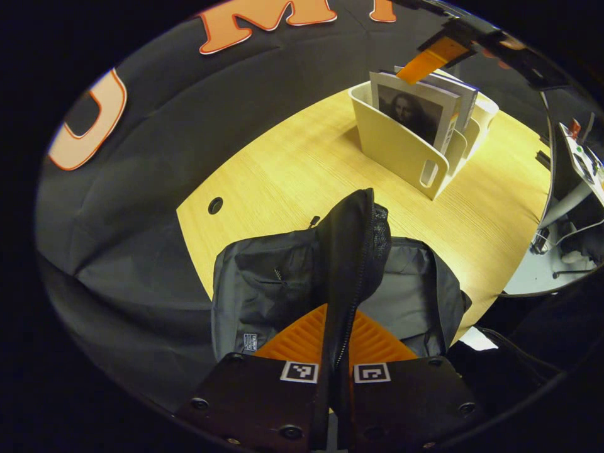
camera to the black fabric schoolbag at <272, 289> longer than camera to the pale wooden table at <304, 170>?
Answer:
Nope
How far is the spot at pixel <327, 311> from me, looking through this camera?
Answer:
11.5 cm
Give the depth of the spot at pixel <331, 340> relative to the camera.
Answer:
8.8 cm
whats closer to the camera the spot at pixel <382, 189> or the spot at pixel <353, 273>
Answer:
The spot at pixel <353, 273>
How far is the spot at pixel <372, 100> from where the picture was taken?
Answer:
33.0 cm
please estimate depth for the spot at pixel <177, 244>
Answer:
63.0 cm
